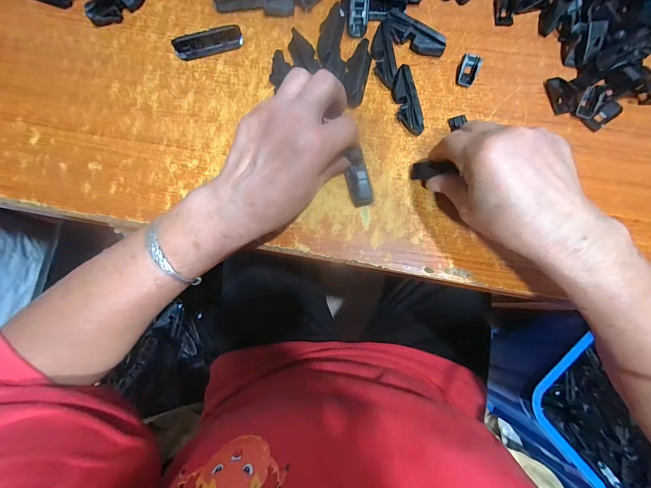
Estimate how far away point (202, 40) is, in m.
0.310
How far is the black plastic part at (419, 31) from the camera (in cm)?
31.5
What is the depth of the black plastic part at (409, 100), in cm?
29.9
